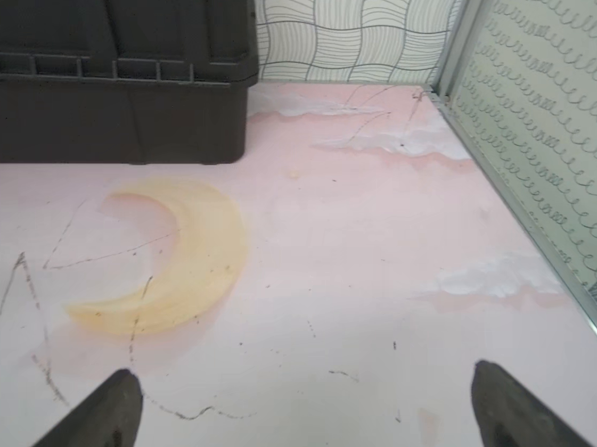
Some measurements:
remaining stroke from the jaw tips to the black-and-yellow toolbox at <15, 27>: 9 in.
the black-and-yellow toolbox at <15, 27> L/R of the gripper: Left.
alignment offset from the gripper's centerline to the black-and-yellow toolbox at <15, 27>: Left 8 in, up 3 in.
